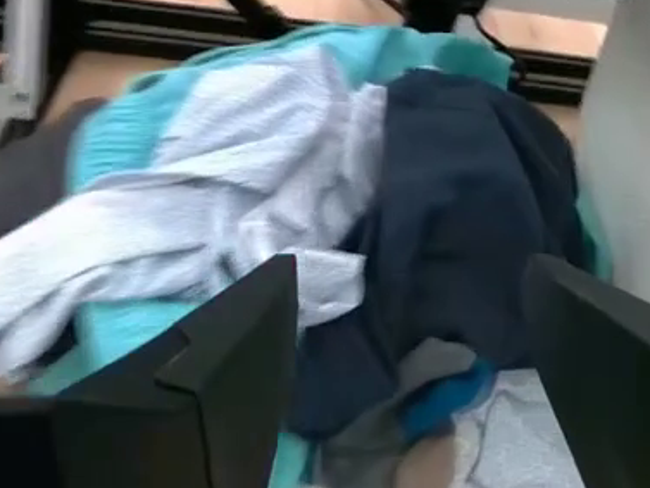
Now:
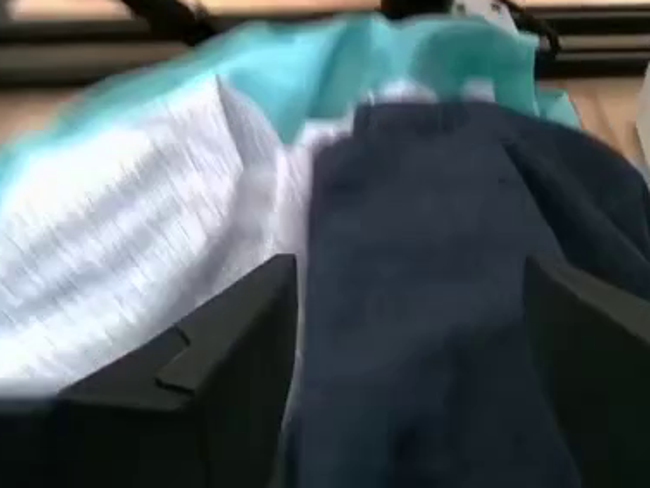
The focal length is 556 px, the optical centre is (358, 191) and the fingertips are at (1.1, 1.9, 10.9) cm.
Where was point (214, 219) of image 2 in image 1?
[318, 122]
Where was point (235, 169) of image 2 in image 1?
[329, 97]
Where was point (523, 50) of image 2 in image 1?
[503, 63]
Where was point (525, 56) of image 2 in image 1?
[503, 67]
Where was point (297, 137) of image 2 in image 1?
[361, 88]
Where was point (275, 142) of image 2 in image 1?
[348, 88]
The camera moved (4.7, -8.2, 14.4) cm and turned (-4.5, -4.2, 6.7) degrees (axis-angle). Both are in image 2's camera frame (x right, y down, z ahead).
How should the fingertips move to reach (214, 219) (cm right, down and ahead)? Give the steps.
Match in image 1: (318, 122)
Lens distortion: small
Without the rotation = (318, 122) rotated by (4.5, 4.2, -6.7) degrees = (348, 80)
Shift in y = 80 − 219 = -139 px
Pixels from centre = 80 − 191 = -111 px
Depth = (focal length × move down − pixels from centre × move ahead) / shift = (556 × (-8.2) − (-111) × 14.4) / (-139) = (-4559.2 − (-1598.4)) / (-139) = -2960.8 / (-139) = 21.3 cm
Right of the camera = (x − centre x) × depth / focal length = (214 − 358) × 21.3 / 556 = -5.5 cm
Down from the camera = (y − centre y) × depth / focal length = (219 − 191) × 21.3 / 556 = 1.1 cm
From the fingertips = (right, down, depth) − fingertips = (-5.5, 1.1, 21.3) − (1.1, 1.9, 10.9) = (-6.6, -0.8, 10.4) cm
If I closed now, would that point be between the fingertips? no
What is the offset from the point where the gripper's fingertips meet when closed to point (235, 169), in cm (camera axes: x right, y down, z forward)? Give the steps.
Match in image 1: (329, 97)
Lens distortion: small
Without the rotation = (329, 97) rotated by (4.5, 4.2, -6.7) degrees = (356, 53)
Shift in x = 356 − 235 = 121 px
Pixels from centre = 356 − 358 = -2 px
Depth = (focal length × move right − pixels from centre × move ahead) / shift = (556 × 4.7 − (-2) × 14.4) / 121 = (2613.2 − (-28.8)) / 121 = 2642 / 121 = 21.8 cm
Right of the camera = (x − centre x) × depth / focal length = (235 − 358) × 21.8 / 556 = -4.8 cm
Down from the camera = (y − centre y) × depth / focal length = (169 − 191) × 21.8 / 556 = -0.9 cm
From the fingertips = (right, down, depth) − fingertips = (-4.8, -0.9, 21.8) − (1.1, 1.9, 10.9) = (-5.9, -2.8, 10.9) cm
If I closed now, would that point be between the fingertips? no
